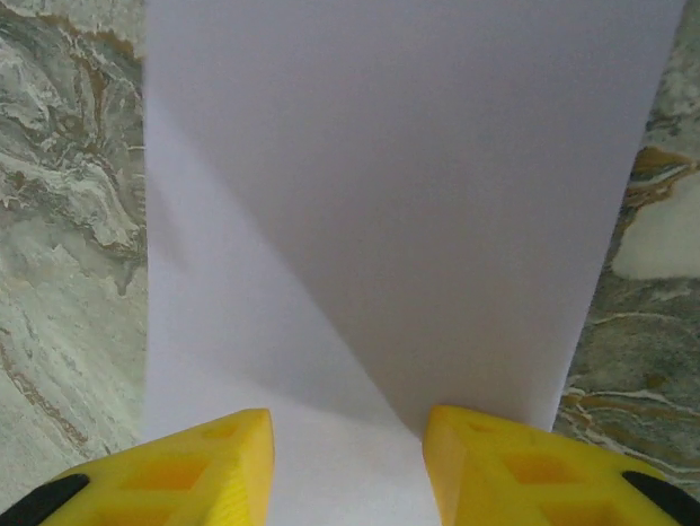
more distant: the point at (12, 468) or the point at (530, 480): The point at (12, 468).
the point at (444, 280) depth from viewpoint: 0.08 m.
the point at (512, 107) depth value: 0.07 m.
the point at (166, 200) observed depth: 0.11 m.
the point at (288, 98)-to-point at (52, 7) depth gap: 0.02 m.
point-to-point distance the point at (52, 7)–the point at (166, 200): 0.06 m.
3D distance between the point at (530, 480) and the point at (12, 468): 0.22 m.
